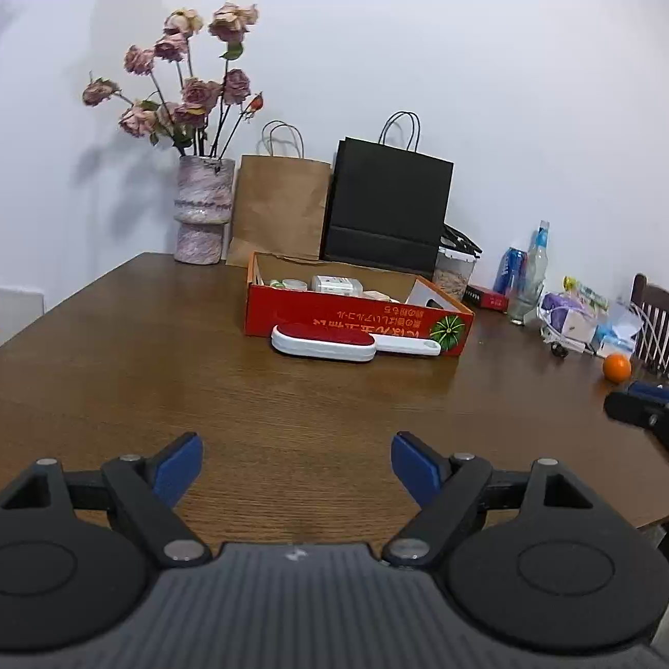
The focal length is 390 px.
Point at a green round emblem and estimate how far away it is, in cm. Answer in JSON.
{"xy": [448, 330], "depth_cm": 52.9}
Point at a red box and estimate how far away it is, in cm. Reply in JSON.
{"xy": [300, 314], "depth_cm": 49.7}
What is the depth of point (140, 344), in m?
0.44
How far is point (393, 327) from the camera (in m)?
0.52
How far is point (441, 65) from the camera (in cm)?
72.5
